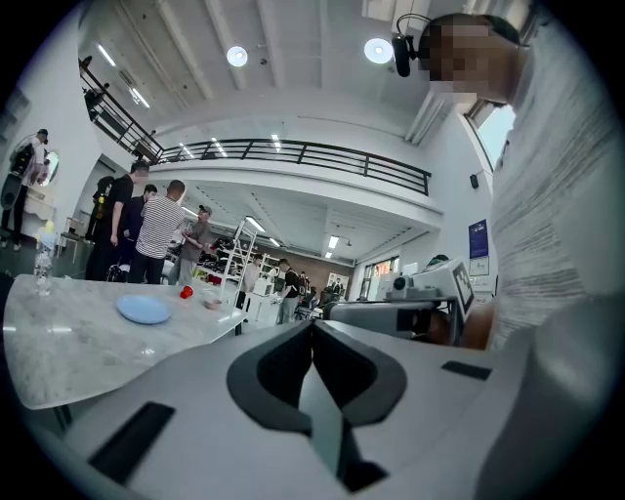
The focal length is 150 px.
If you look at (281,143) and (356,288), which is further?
(356,288)

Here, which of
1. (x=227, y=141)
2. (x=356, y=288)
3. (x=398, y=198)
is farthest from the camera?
(x=356, y=288)

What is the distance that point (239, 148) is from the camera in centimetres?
293.5

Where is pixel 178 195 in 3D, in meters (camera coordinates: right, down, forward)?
(-1.478, -0.576, 1.247)

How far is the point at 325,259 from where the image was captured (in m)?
5.900

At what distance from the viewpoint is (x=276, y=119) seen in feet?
13.769

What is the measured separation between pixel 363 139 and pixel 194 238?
4032mm

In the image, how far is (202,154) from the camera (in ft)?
9.628

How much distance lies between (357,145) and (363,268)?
4246 millimetres

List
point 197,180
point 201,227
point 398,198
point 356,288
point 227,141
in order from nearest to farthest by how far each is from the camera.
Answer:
point 201,227, point 398,198, point 197,180, point 227,141, point 356,288

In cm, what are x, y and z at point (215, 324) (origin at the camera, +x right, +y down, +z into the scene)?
(-49.2, 39.4, 62.2)

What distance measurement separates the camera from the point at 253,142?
2880 mm

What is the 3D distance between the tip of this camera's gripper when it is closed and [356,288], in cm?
588.7

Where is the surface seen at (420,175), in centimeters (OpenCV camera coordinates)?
(234.3, -156.7, 256.5)

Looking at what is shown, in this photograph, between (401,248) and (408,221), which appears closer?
(408,221)

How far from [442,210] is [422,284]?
3010mm

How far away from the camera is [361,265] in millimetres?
5623

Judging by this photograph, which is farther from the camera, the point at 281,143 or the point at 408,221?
the point at 281,143

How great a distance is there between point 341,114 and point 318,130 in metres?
0.726

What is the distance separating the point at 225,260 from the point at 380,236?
12.622ft

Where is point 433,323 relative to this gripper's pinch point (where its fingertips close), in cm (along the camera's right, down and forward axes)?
(11.8, 2.6, 0.7)

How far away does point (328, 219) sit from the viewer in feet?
10.801

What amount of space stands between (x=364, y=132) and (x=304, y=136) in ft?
4.943

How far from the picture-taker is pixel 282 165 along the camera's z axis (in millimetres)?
2356

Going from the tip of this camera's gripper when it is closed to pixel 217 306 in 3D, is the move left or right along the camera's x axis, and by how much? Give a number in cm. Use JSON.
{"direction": "left", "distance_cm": 62.2}

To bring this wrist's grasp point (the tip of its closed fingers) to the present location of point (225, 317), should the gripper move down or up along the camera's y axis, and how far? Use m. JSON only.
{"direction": "down", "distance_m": 0.362}

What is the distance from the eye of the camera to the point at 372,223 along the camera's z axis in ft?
10.967
